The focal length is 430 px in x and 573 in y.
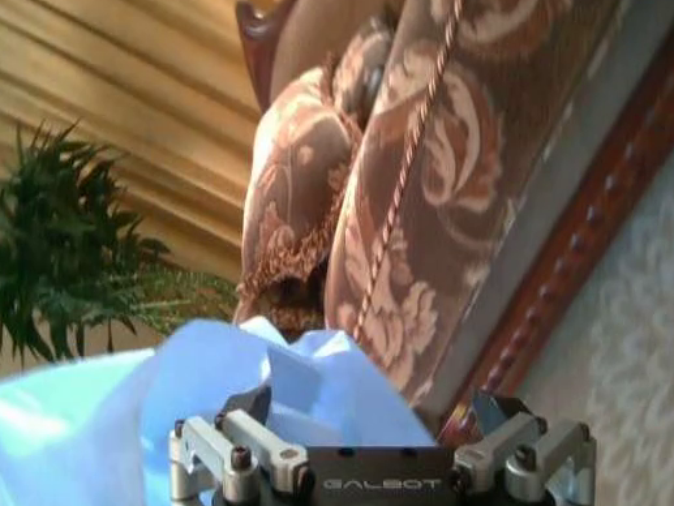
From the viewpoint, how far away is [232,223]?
257.0 cm

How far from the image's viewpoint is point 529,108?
0.499 m

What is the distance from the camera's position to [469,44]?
494 mm

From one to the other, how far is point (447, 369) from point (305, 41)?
975 mm

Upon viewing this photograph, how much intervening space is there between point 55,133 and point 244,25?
147.7 cm

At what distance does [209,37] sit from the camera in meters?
2.109

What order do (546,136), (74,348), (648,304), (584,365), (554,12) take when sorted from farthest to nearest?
(74,348) > (584,365) > (648,304) > (546,136) > (554,12)

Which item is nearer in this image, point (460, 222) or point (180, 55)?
point (460, 222)

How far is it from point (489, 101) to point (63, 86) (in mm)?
2416

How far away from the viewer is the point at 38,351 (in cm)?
179.0

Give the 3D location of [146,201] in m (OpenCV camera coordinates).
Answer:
(-1.099, -0.222, 2.467)

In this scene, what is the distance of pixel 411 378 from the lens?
2.276ft

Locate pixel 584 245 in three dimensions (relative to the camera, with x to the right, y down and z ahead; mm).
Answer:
(381, -8, 641)

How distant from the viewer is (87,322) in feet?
6.097

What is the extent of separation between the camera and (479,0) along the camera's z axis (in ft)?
1.563

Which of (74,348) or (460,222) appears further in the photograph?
(74,348)

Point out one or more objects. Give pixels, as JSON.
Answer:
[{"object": "bag", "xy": [95, 440]}]

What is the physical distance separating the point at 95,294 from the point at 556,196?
5.926 ft
